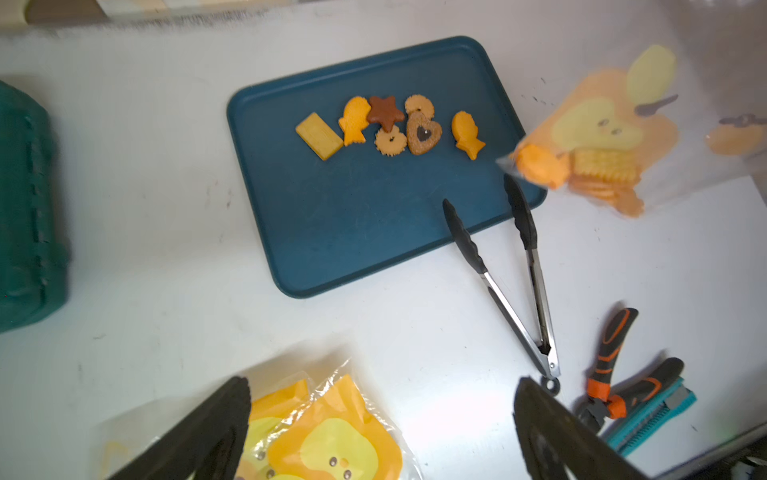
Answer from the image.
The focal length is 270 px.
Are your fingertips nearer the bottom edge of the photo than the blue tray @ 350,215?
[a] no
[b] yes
[b]
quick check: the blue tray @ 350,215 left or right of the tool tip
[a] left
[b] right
[a]
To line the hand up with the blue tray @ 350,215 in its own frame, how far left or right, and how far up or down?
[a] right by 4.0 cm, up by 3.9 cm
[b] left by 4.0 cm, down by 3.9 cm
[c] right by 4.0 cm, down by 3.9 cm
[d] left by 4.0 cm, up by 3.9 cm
[b]
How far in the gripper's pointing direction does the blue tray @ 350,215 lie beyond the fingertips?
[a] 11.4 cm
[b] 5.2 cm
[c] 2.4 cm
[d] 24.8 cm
[d]
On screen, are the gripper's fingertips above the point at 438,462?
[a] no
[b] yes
[b]
